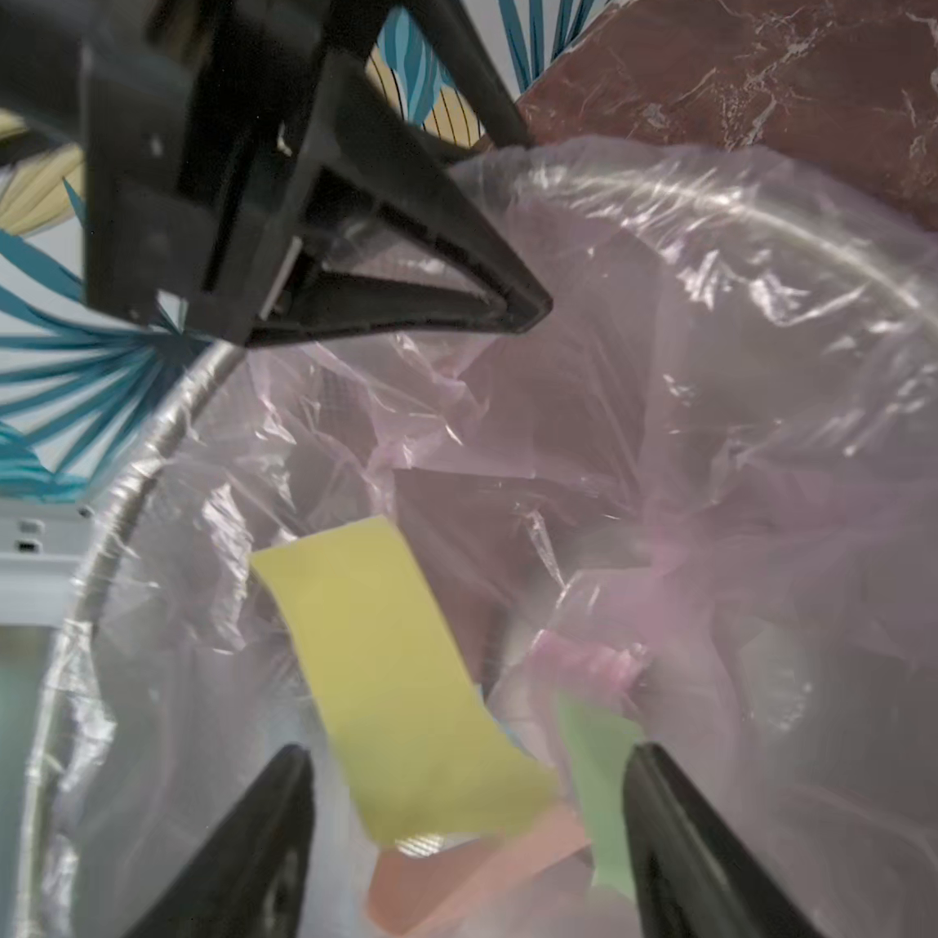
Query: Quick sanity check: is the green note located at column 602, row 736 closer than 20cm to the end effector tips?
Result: yes
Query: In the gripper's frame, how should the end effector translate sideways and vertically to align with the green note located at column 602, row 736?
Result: right: 5.1cm, down: 9.8cm
